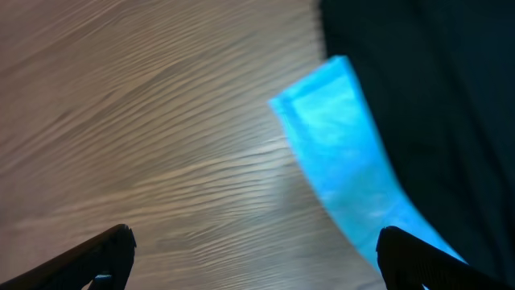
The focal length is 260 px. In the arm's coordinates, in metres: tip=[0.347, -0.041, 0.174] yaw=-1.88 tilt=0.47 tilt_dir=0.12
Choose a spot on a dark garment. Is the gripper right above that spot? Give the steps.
Dark garment: pixel (428, 48)
Where the gripper would land: (291, 176)
Gap right in the image ≈ 0.120 m
Gap up in the image ≈ 0.119 m
Image right, in the arm's axes = (cos(yaw), sin(yaw)) = (cos(-1.88), sin(-1.88)) = (-0.304, -0.953)
Image up, in the arm's axes = (-sin(yaw), cos(yaw)) = (0.953, -0.304)
Move = gap right × image right + gap up × image up = 0.120 × (-0.304, -0.953) + 0.119 × (0.953, -0.304) = (0.077, -0.151) m
Target = tip + move = (0.347, -0.041) + (0.077, -0.151) = (0.424, -0.192) m
Length of the move = √(0.077² + (-0.151)²) = 0.169 m
Lined up (within 0.02 m)? 0.169 ≥ 0.02, so no
